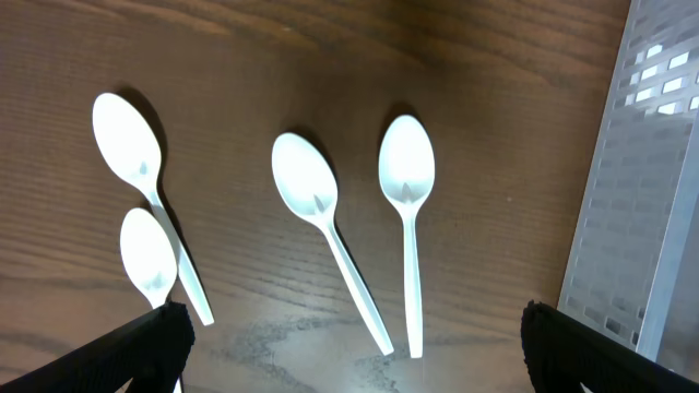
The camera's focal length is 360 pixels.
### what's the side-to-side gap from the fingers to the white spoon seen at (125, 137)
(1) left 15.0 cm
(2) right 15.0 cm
(1) left 15.0 cm

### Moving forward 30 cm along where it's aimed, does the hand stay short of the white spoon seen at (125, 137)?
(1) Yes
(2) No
(2) No

